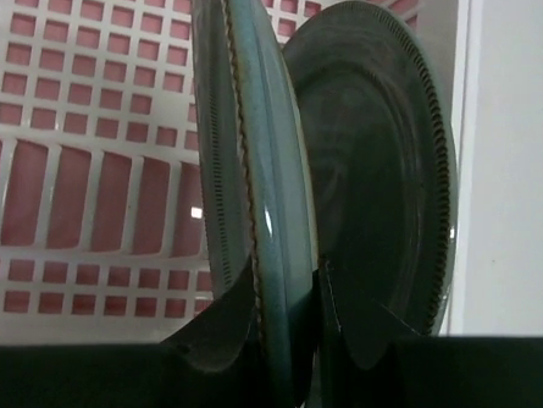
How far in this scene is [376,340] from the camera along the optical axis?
79 mm

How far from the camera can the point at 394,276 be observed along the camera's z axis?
0.181m

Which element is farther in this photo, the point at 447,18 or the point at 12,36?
the point at 12,36

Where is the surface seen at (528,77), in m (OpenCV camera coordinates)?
(0.259, -0.127, 0.460)

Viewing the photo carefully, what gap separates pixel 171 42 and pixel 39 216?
0.153 meters

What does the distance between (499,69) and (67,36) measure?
1.249 feet

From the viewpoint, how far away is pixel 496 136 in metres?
0.445

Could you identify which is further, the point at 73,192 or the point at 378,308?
the point at 73,192

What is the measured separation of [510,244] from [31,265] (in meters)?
0.404

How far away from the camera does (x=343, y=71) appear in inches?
8.74

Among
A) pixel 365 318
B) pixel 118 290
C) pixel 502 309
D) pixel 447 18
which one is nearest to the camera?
pixel 365 318

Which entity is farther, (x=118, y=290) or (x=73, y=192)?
(x=118, y=290)

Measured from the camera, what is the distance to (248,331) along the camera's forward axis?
0.280ft

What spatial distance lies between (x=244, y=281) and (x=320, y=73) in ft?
0.506

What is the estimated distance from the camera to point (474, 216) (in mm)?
434

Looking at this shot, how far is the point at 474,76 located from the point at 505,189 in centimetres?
22.3

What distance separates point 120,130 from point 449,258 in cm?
25.6

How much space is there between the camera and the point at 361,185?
0.210 metres

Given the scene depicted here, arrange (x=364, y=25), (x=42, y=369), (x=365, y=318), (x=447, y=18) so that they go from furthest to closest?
(x=447, y=18)
(x=364, y=25)
(x=365, y=318)
(x=42, y=369)

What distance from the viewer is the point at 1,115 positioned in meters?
0.319

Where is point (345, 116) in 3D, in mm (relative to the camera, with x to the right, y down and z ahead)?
(35, -41, 221)

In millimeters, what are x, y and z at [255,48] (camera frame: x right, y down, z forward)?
(-3, -31, 94)

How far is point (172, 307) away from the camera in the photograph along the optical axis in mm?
348
